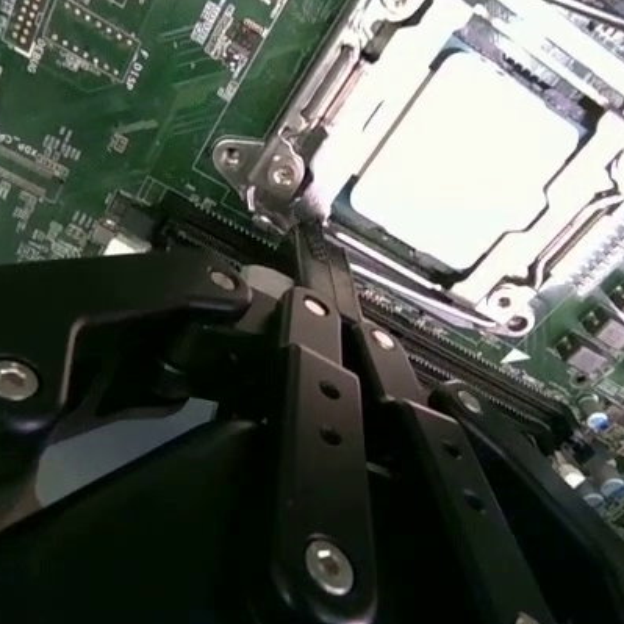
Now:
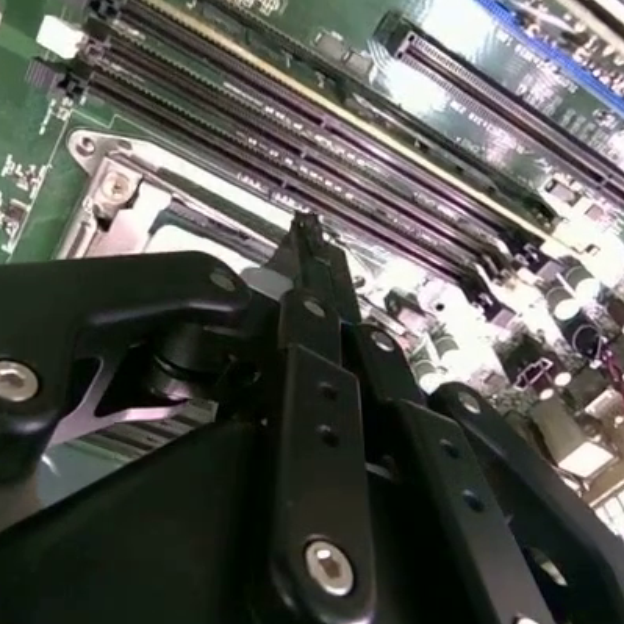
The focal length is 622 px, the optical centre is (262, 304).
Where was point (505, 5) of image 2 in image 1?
out of view
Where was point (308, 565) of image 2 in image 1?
on the gripper
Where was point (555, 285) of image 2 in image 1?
out of view
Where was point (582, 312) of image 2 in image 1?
out of view
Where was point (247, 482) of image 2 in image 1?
on the gripper
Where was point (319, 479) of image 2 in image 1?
on the gripper
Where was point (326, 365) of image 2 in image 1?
on the gripper
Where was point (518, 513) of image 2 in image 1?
on the gripper
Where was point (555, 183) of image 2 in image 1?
out of view
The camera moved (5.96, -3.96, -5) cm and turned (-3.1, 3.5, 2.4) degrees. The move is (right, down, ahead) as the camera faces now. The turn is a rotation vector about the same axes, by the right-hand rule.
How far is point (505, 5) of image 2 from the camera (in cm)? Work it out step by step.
Same point in image 1: out of view, so can't triangulate
Depth by eye ≈ 14.1 cm
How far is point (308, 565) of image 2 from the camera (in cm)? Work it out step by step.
Same point in image 1: it moves with the camera, so can't triangulate
Depth by eye ≈ 6.4 cm
